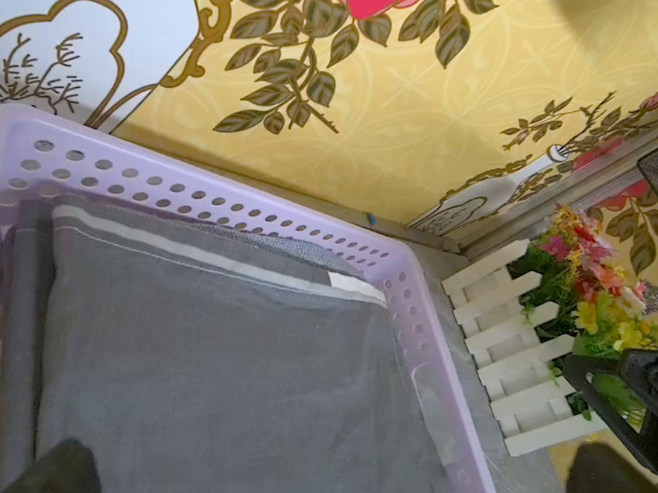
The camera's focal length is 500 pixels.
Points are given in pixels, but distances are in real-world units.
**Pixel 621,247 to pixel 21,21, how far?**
roughly 747 mm

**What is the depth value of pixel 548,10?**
Approximately 407 mm.

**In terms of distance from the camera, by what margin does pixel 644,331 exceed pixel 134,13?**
Around 208 mm deeper.

